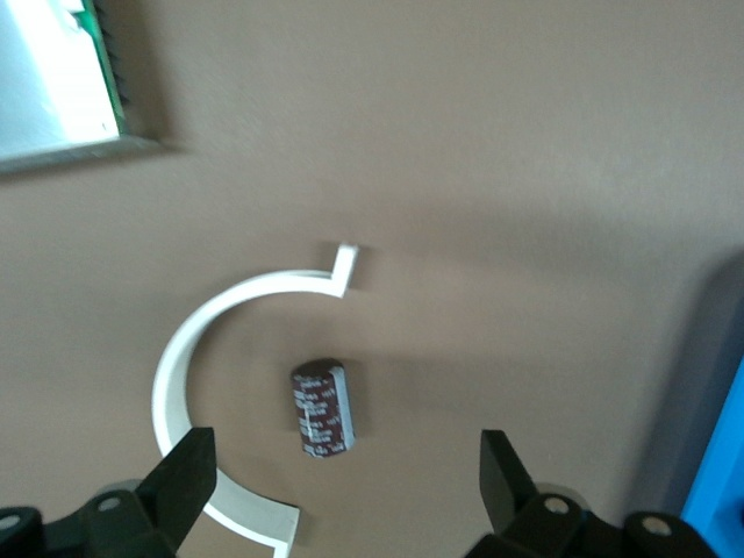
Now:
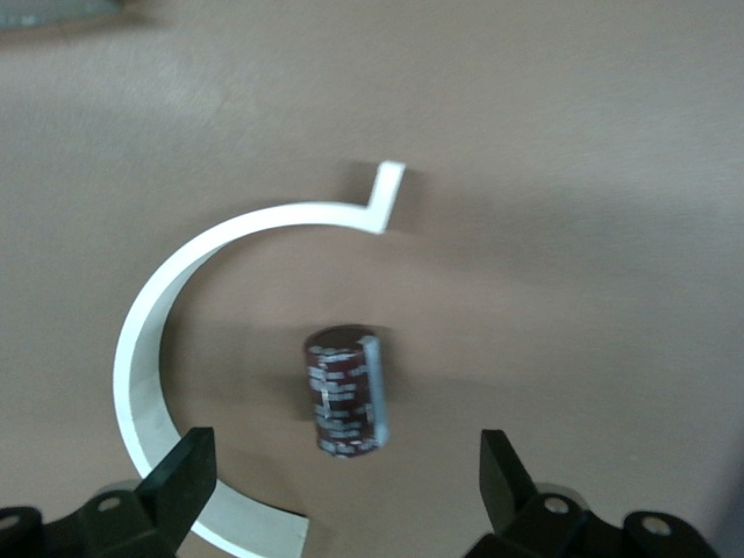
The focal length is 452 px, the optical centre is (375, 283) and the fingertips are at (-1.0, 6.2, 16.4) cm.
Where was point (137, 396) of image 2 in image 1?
[170, 415]
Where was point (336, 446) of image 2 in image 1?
[315, 449]
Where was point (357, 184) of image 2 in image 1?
[327, 257]
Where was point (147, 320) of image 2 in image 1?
[177, 359]
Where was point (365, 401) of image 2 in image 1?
[335, 415]
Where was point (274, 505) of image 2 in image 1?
[272, 497]
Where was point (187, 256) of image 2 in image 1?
[203, 314]
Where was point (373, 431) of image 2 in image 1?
[341, 437]
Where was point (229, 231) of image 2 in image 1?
[232, 297]
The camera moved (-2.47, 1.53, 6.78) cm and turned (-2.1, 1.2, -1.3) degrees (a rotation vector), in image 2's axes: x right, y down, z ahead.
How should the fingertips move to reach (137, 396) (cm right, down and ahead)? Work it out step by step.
In image 1: (170, 415)
Lens distortion: small, but the parallax is too slight for a reliable depth
Depth ~ 18.4 cm
Right of the camera = (x - centre x) * depth / focal length = (137 - 375) * 18.4 / 452 = -9.7 cm
Down from the camera = (y - centre y) * depth / focal length = (396 - 283) * 18.4 / 452 = 4.6 cm
Offset = (right, down, depth) - fingertips = (-9.7, 4.6, 18.4) - (-1.0, 6.2, 16.4) = (-8.7, -1.6, 2.0) cm
Would closing now pinch that exact spot? no
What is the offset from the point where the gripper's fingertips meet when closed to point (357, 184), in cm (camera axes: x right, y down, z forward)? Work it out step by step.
In image 1: (327, 257)
Lens distortion: small
Without the rotation = (327, 257) rotated by (2.1, -1.2, 1.3) degrees = (318, 239)
Parallax in y = 239 - 184 = 55 px
Pixels from centre = 239 - 283 = -44 px
Depth = (focal length * move down - pixels from centre * move ahead) / parallax = (452 * 1.53 - (-44) * 6.78) / 55 = (691.56 - (-298.32)) / 55 = 989.88 / 55 = 18.0 cm
Right of the camera = (x - centre x) * depth / focal length = (357 - 375) * 18.0 / 452 = -0.7 cm
Down from the camera = (y - centre y) * depth / focal length = (184 - 283) * 18.0 / 452 = -3.9 cm
Offset = (right, down, depth) - fingertips = (-0.7, -3.9, 18.0) - (-1.0, 6.2, 16.4) = (0.3, -10.1, 1.6) cm
Would closing now pinch that exact spot? no
